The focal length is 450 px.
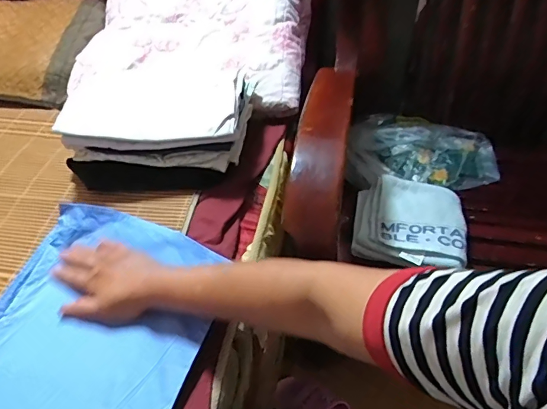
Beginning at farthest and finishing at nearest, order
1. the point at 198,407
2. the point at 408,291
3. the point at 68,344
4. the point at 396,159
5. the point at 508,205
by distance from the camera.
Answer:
the point at 396,159 > the point at 508,205 > the point at 68,344 > the point at 198,407 > the point at 408,291

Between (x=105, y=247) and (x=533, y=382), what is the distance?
539 mm

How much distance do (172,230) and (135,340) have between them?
16.0 centimetres

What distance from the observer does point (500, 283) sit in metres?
0.28

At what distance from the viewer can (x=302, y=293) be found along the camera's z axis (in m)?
0.42

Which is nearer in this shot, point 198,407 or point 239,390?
point 198,407

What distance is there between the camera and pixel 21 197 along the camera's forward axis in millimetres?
722

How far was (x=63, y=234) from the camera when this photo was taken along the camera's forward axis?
64.2 cm

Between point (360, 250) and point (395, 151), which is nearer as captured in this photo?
point (360, 250)

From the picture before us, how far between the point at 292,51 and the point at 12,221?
558 millimetres

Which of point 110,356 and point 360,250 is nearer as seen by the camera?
point 110,356

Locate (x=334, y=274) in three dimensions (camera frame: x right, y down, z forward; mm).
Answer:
(57, 66, 418)

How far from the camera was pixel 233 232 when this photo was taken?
64.4cm

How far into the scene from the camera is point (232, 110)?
2.191ft

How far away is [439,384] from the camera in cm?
31.6

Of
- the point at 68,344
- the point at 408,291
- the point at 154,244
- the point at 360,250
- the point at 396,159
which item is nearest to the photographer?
the point at 408,291

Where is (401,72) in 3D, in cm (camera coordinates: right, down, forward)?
(30.3, -31.1, 105.3)

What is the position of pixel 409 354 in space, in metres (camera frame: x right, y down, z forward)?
(0.099, 0.110, 0.324)

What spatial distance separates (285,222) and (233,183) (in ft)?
0.53

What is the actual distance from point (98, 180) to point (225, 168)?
211 mm

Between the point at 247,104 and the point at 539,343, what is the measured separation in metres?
0.60

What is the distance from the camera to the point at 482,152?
3.100 feet

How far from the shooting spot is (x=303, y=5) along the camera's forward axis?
36.88 inches
